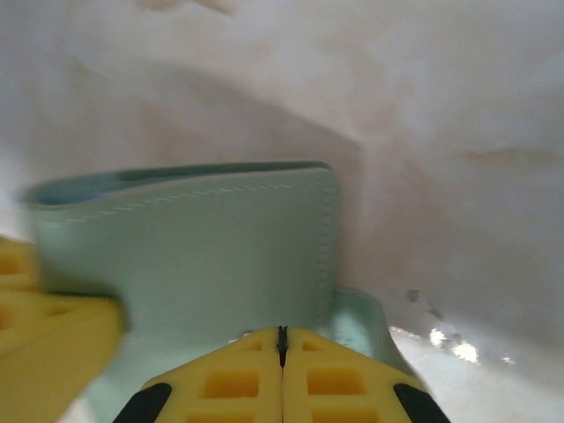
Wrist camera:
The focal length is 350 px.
[request] How much is the distance from the spot at 3,240 to the spot at 247,16, in cm? Answer in a sentence.
[reply] The spot at 3,240 and the spot at 247,16 are 10 cm apart.
[request] From the camera, how far is the spot at 47,48, in cm? Answer in a sentence.
[reply] Seen from the camera, the spot at 47,48 lies at a depth of 14 cm.
[request] Tell me the distance from the viewpoint to the spot at 247,16. Measure in cm. Answer in a sentence.
[reply] Measured from the camera, the spot at 247,16 is 11 cm away.
[request] the spot at 223,100 vs the spot at 39,58, which is further away
Answer in a sentence.
[reply] Of the spot at 223,100 and the spot at 39,58, the more distant from the viewpoint is the spot at 39,58.
[request] please estimate depth for the spot at 11,280
Measure in cm. Answer in a sentence.
[reply] The camera is separated from the spot at 11,280 by 8 cm.
[request] If I'm looking through this camera, how far away is the spot at 128,267, in cm? Answer in a sentence.
[reply] From where the picture was taken, the spot at 128,267 is about 9 cm away.
[request] Distance from the spot at 223,100 to the spot at 39,58, in cm? Answer in a sentence.
[reply] The spot at 39,58 and the spot at 223,100 are 9 cm apart.
